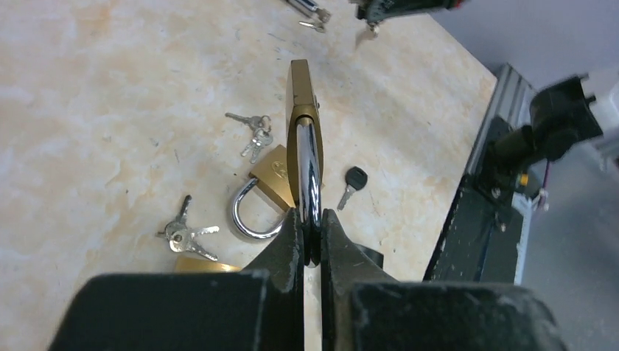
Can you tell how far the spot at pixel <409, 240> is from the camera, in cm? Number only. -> 37.8
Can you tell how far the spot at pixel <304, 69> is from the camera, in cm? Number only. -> 15.6
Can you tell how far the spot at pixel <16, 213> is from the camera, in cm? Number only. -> 23.7
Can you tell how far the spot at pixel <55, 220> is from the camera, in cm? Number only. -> 24.5
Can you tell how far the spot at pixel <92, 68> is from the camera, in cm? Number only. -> 30.8
